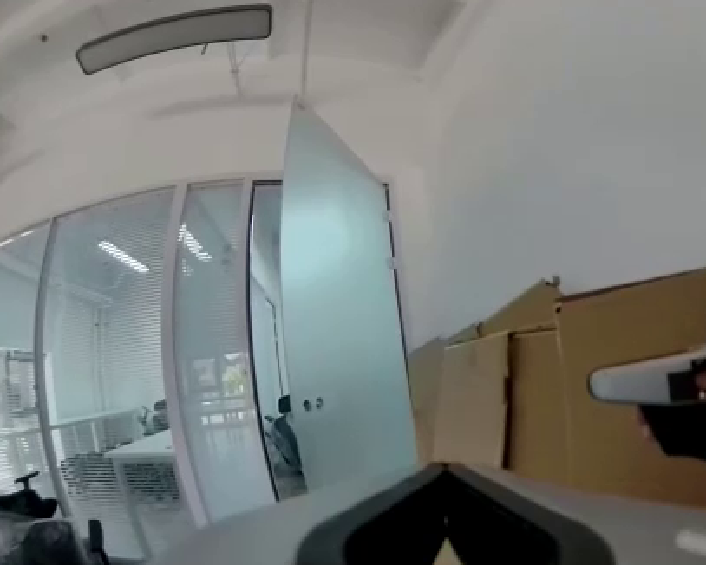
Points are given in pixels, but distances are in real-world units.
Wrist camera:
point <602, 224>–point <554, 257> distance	19 cm.
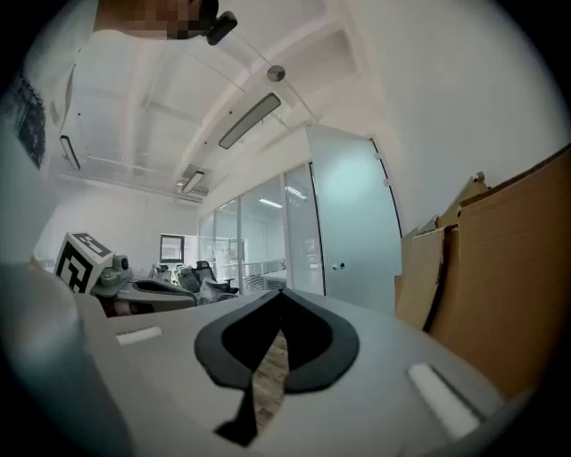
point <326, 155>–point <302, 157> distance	86 cm.
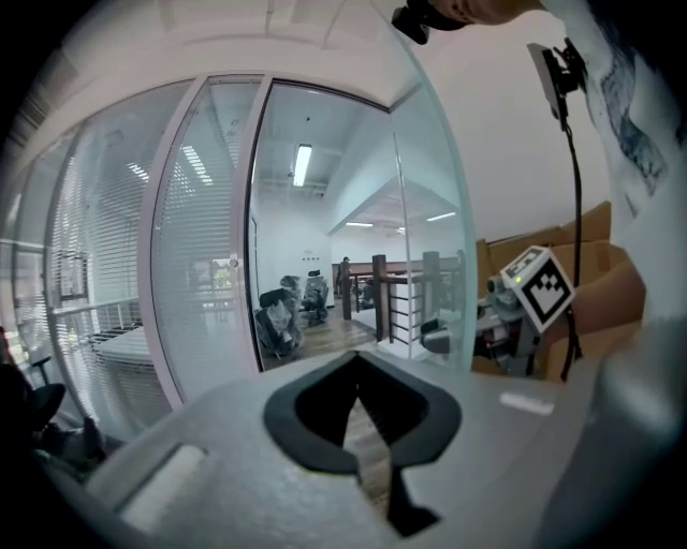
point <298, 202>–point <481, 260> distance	456 cm.
